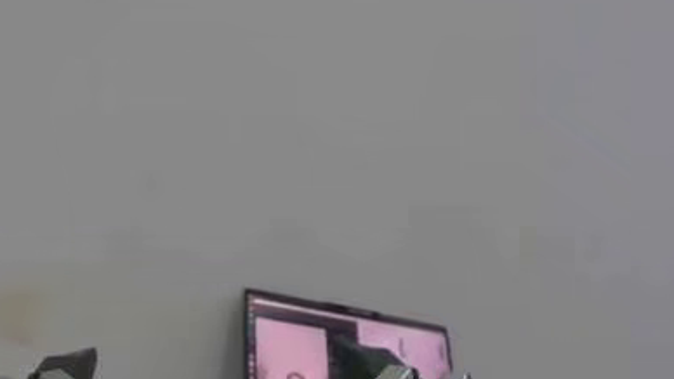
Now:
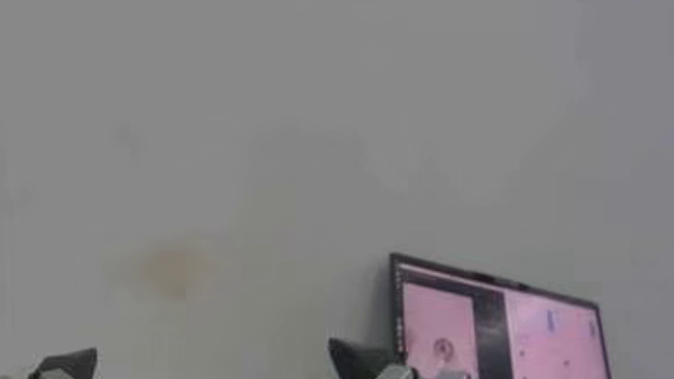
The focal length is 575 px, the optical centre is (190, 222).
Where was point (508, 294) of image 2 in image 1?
[360, 323]
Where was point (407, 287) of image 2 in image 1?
[259, 322]
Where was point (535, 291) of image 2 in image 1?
[387, 318]
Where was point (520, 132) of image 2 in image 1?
[372, 166]
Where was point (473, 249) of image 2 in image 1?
[328, 280]
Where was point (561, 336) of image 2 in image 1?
[412, 361]
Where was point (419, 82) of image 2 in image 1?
[274, 118]
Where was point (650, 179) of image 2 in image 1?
[493, 208]
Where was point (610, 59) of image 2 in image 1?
[455, 96]
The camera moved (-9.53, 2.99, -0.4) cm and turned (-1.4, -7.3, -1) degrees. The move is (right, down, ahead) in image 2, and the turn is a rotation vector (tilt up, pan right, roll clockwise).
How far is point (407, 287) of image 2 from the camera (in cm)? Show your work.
Match in image 1: (259, 322)
Lens distortion: small
With the camera's turn undone = (259, 322) rotated by (1.4, 7.3, 1) degrees = (333, 312)
Parallax in x = 333 - 407 = -74 px
Pixels from centre = 333 - 190 = 143 px
Depth = (focal length * move right - pixels from centre * move ahead) / parallax = (575 * (-9.53) - 143 * (-0.4)) / (-74) = (-5479.75 - (-57.2)) / (-74) = -5422.55 / (-74) = 73.3 cm
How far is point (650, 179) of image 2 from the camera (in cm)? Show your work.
Match in image 1: (493, 208)
Lens distortion: too large to triangulate
Depth: about 89.3 cm
